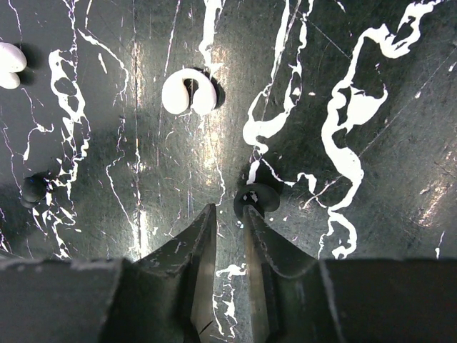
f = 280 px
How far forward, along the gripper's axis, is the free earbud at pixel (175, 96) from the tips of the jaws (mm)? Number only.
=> 40
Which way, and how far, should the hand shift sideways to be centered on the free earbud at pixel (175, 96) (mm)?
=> 26 left
